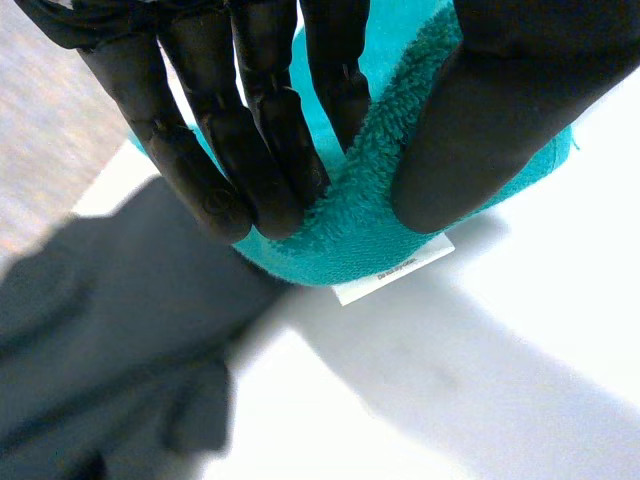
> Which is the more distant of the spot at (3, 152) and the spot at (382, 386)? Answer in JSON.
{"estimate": "spot at (3, 152)"}
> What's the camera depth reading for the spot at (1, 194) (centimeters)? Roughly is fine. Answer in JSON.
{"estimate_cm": 53}
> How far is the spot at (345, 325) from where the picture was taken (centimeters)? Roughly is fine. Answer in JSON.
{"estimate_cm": 20}
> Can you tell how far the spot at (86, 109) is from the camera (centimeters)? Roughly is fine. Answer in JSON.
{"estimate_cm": 55}
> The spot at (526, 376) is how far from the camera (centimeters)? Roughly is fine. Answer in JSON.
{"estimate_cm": 15}
